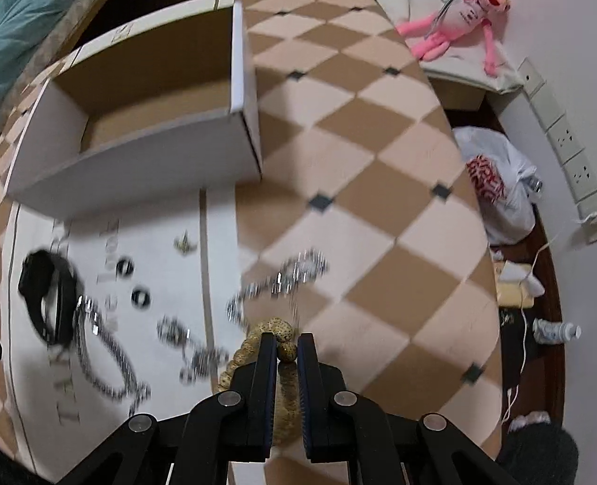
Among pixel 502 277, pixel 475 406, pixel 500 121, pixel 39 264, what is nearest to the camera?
pixel 475 406

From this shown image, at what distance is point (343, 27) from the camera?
0.777ft

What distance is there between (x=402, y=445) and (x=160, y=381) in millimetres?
155

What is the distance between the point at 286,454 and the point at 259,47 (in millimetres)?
326

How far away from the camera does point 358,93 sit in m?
0.207

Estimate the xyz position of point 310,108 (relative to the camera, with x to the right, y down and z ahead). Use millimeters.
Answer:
(10, -102, 204)

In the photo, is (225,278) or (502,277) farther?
(502,277)

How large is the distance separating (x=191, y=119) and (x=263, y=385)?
118 mm

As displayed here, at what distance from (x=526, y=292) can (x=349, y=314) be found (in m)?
0.578

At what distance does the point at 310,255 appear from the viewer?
0.568 feet

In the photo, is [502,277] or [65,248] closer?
[65,248]

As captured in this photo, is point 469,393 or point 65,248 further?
point 65,248

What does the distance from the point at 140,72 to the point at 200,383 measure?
24.9 centimetres

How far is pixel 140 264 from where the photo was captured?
0.176m

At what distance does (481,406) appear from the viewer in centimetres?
14.0

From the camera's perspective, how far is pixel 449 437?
52 millimetres

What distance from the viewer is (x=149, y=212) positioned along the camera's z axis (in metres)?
0.187

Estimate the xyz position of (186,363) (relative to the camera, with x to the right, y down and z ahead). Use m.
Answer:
(-0.068, 0.073, 0.158)

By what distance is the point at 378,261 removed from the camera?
0.170 m

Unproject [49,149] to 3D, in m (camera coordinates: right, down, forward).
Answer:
(-0.205, -0.085, 0.167)

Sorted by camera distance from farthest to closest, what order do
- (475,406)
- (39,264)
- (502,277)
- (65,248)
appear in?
(502,277) → (65,248) → (39,264) → (475,406)

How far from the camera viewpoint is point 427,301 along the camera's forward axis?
0.162 metres

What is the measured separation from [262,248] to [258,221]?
0.059 feet
